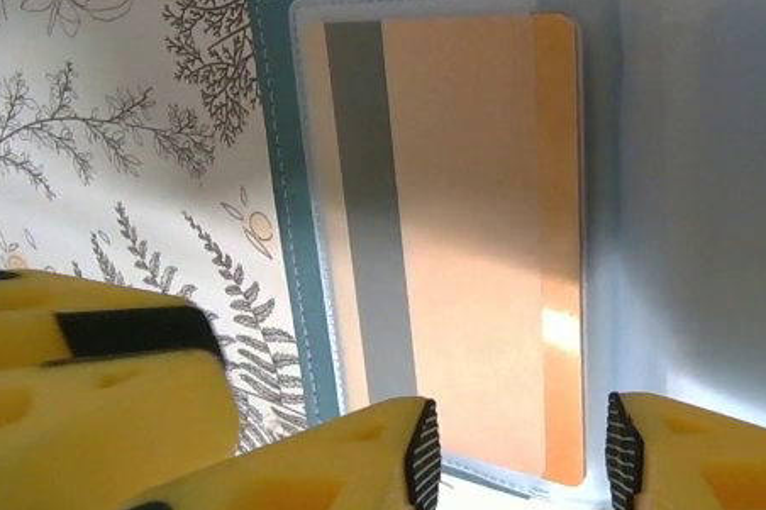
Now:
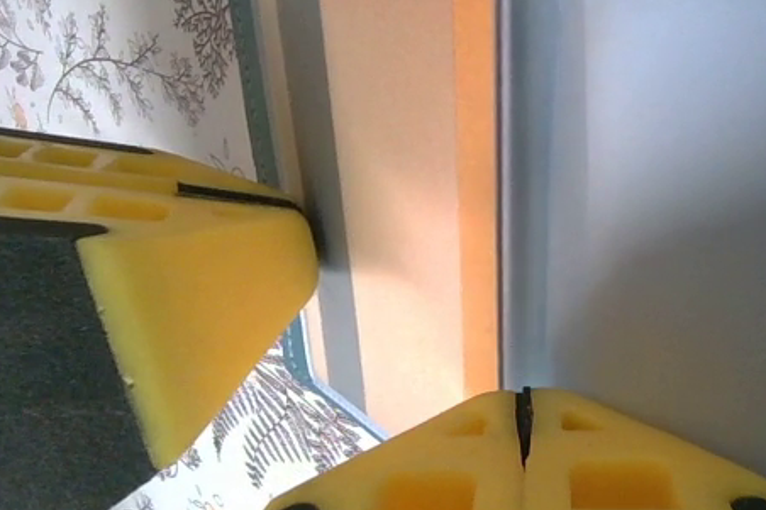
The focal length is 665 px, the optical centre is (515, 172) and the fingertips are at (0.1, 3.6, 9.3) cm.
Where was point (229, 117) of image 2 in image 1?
[249, 165]
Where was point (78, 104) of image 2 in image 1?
[24, 168]
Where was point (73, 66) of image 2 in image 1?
[18, 129]
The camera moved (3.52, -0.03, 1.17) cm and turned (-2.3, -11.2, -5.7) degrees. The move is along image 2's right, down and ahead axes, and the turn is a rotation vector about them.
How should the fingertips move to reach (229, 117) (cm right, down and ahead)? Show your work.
Same point in image 1: (249, 165)
Lens distortion: small
Corrected for the turn = (249, 165) rotated by (2.3, 11.2, 5.7) degrees = (393, 121)
Parallax in x = 393 - 229 = 164 px
Pixels from centre = 393 - 515 = -122 px
Depth = (focal length * move right - pixels from centre * move ahead) / parallax = (665 * 3.52 - (-122) * 1.17) / 164 = (2340.8 - (-142.74)) / 164 = 2483.54 / 164 = 15.1 cm
Right of the camera = (x - centre x) * depth / focal length = (229 - 515) * 15.1 / 665 = -6.5 cm
Down from the camera = (y - centre y) * depth / focal length = (117 - 172) * 15.1 / 665 = -1.2 cm
From the fingertips = (right, down, depth) - fingertips = (-6.5, -1.2, 15.1) - (0.1, 3.6, 9.3) = (-6.6, -4.8, 5.8) cm
Between the fingers? no
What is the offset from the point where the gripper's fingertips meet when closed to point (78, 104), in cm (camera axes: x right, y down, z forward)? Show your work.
Same point in image 1: (24, 168)
Lens distortion: small
Corrected for the turn = (24, 168) rotated by (2.3, 11.2, 5.7) degrees = (204, 106)
Parallax in x = 204 - 78 = 126 px
Pixels from centre = 204 - 515 = -311 px
Depth = (focal length * move right - pixels from centre * move ahead) / parallax = (665 * 3.52 - (-311) * 1.17) / 126 = (2340.8 - (-363.87)) / 126 = 2704.67 / 126 = 21.5 cm
Right of the camera ~ -14.4 cm
Down from the camera ~ -2.2 cm
From the fingertips = (right, down, depth) - fingertips = (-14.4, -2.2, 21.5) - (0.1, 3.6, 9.3) = (-14.5, -5.8, 12.2) cm
Between the fingers? no
